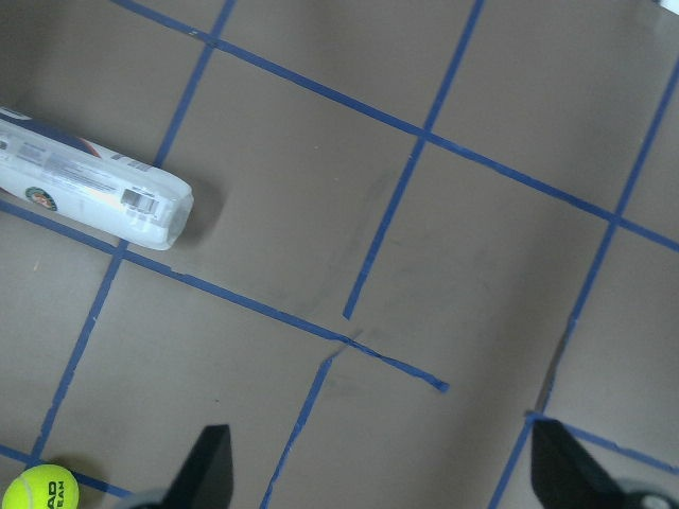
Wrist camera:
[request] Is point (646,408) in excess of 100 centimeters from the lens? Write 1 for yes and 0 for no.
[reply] 0
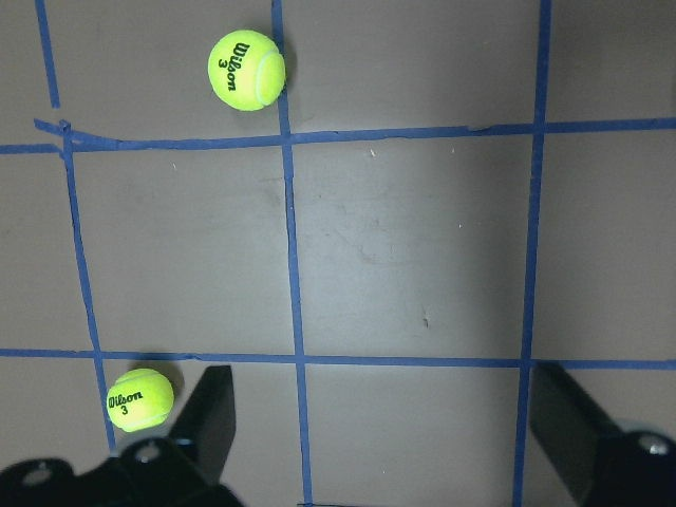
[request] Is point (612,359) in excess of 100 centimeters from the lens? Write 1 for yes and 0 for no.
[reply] 0
